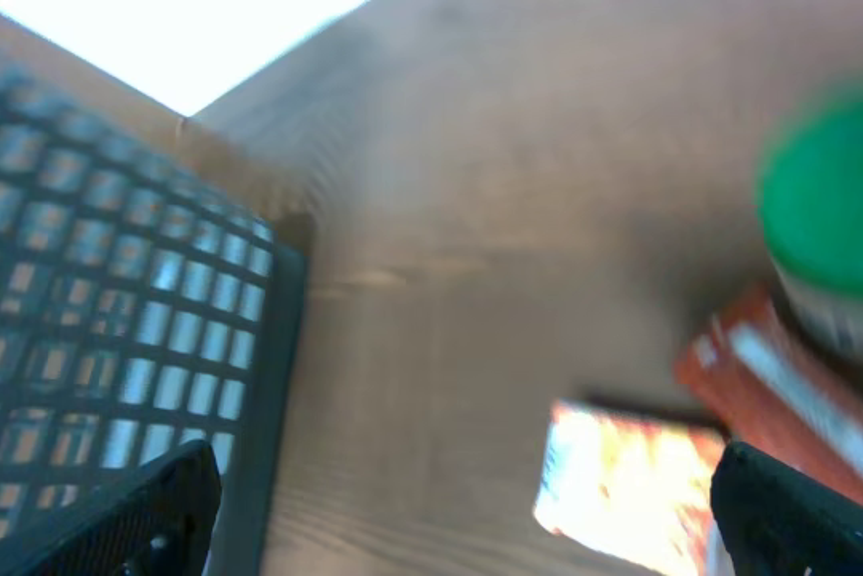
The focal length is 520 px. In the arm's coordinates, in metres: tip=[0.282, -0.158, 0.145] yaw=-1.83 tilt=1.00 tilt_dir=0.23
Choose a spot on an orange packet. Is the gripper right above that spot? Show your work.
Orange packet: at (625, 479)
Spot straight below the gripper: (676, 484)
Offset right in the picture ≈ -0.019 m
Offset up in the picture ≈ 0.002 m
Picture right, in the arm's axes = (cos(yaw), sin(yaw)) = (cos(-1.83), sin(-1.83)) = (-0.256, -0.967)
Picture up, in the arm's axes = (-sin(yaw), cos(yaw)) = (0.967, -0.256)
Move = offset right · picture right + offset up · picture up = -0.019 · (-0.256, -0.967) + 0.002 · (0.967, -0.256) = (0.007, 0.018) m
New position = tip + move = (0.282, -0.158) + (0.007, 0.018) = (0.289, -0.140) m
Distance to move = √(0.007² + 0.018²) = 0.019 m
Lined up (within 0.02 m)? 0.019 < 0.02, so yes
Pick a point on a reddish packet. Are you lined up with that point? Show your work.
Reddish packet: at (769, 392)
Spot straight below the gripper: (676, 484)
Offset right in the picture ≈ 0.038 m
Offset up in the picture ≈ 0.033 m
Picture right, in the arm's axes = (cos(yaw), sin(yaw)) = (cos(-1.83), sin(-1.83)) = (-0.256, -0.967)
Picture up, in the arm's axes = (-sin(yaw), cos(yaw)) = (0.967, -0.256)
Move = offset right · picture right + offset up · picture up = 0.038 · (-0.256, -0.967) + 0.033 · (0.967, -0.256) = (0.022, -0.045) m
New position = tip + move = (0.282, -0.158) + (0.022, -0.045) = (0.304, -0.203) m
Distance to move = √(0.022² + (-0.045)²) = 0.050 m
Lined up (within 0.02 m)? 0.050 ≥ 0.02, so no
